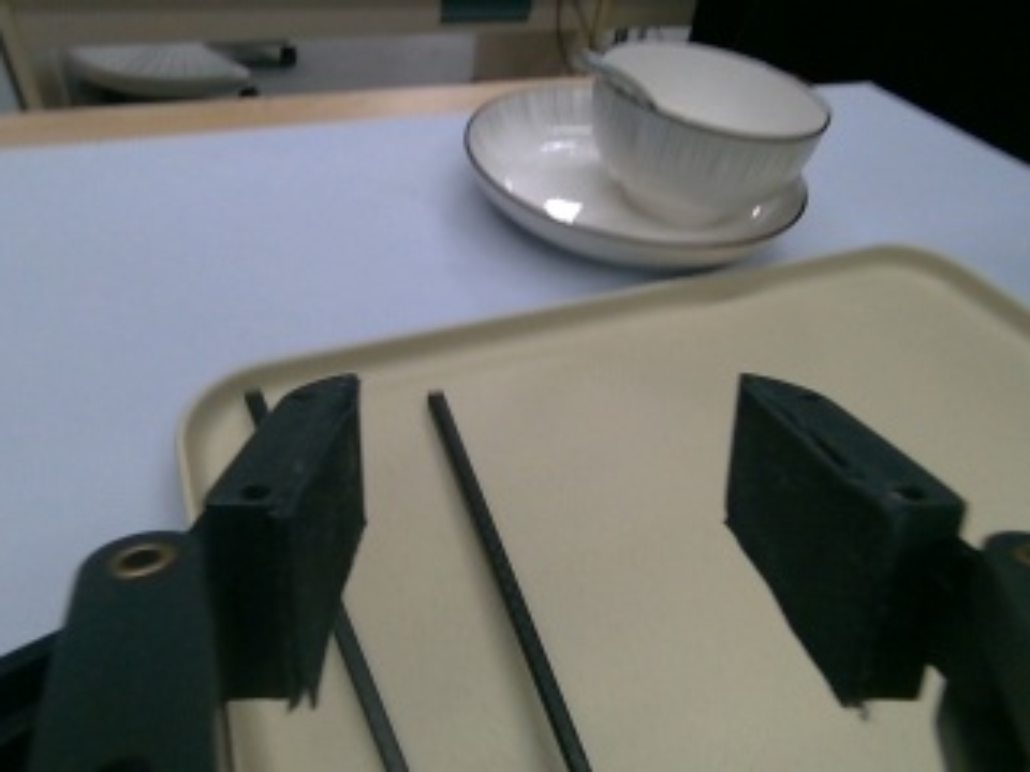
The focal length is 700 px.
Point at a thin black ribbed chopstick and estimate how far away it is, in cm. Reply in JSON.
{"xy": [500, 561], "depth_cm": 20.9}
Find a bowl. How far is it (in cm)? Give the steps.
Pixel: (703, 152)
Endpoints: (593, 133), (822, 133)
Span in the image = 822 - 593 = 229 px
Physical span: about 10.2 cm
Depth = focal length * physical span / span in the image = 700 * 10.2 / 229 = 31.2 cm
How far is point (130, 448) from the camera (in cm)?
23.3
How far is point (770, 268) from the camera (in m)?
0.331
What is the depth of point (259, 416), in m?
0.241
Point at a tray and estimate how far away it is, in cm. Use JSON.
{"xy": [590, 384], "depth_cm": 27.5}
